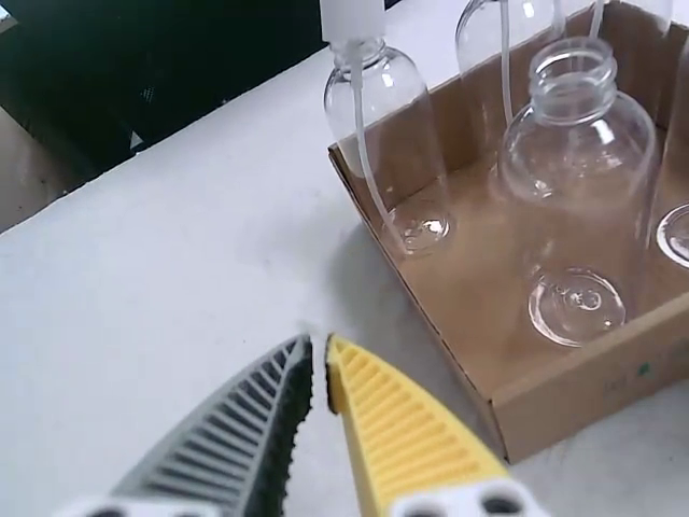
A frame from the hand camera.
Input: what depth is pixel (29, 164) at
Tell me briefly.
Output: In this image, the depth of pixel (29, 164) is roughly 1.406 metres.
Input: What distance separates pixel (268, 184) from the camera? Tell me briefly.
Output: The distance from the camera to pixel (268, 184) is 0.362 metres.
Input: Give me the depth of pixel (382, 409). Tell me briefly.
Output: The camera is separated from pixel (382, 409) by 0.108 metres.
